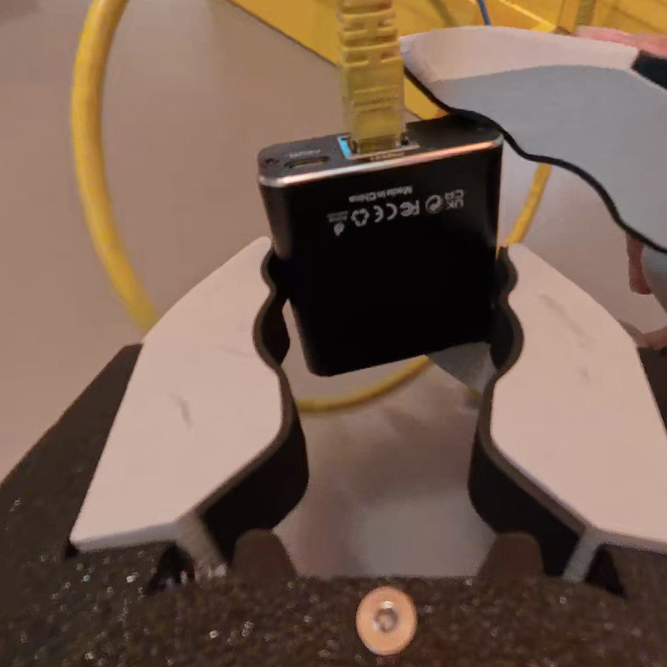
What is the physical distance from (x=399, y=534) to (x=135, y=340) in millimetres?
146

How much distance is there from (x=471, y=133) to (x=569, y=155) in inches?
0.87

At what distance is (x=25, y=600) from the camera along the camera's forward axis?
0.06 meters

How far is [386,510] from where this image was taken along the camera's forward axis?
0.21m

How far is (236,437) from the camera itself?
76 millimetres

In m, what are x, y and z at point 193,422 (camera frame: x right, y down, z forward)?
(-0.021, 0.013, 0.080)

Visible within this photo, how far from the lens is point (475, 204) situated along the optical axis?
10.7 cm

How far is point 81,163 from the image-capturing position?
109mm

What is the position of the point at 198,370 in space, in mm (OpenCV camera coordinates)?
(-23, 6, 88)

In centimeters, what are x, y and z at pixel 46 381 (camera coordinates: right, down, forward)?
(-11.7, 1.8, 22.2)

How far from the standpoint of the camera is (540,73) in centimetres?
9.1

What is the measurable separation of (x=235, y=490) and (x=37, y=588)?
0.075 feet

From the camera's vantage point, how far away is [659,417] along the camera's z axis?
0.236 ft

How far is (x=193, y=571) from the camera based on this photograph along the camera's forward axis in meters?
0.07

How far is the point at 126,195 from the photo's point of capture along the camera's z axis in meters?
0.29
